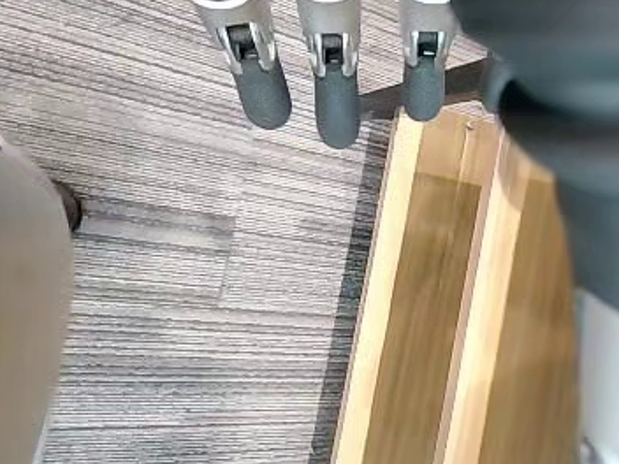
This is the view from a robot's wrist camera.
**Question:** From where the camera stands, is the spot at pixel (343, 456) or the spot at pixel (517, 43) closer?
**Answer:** the spot at pixel (517, 43)

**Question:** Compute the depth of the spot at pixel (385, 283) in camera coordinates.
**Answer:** 533 millimetres

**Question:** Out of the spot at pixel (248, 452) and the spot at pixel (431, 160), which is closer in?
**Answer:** the spot at pixel (431, 160)

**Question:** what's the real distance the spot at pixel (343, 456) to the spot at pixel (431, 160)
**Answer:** 311 millimetres

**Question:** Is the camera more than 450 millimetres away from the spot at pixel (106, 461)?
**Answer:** yes

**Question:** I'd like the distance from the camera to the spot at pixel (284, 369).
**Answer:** 620 millimetres

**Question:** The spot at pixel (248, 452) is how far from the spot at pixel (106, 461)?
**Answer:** 142 millimetres

